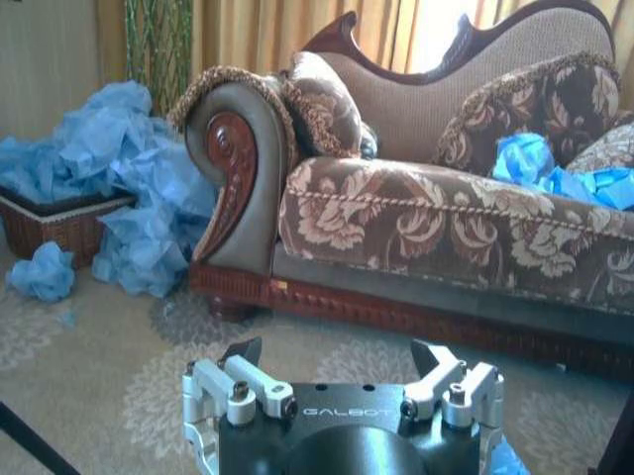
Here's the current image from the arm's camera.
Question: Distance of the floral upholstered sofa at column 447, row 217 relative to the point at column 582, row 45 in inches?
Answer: 55.2

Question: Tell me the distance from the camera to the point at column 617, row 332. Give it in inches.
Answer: 40.9

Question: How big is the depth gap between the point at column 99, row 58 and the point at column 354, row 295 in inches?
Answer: 37.6

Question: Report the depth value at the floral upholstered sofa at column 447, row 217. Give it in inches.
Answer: 35.6

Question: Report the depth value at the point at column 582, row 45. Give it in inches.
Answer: 64.2

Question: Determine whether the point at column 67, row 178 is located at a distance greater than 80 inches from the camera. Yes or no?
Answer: no

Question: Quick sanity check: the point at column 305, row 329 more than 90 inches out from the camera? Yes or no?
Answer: no

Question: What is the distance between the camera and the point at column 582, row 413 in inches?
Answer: 39.9

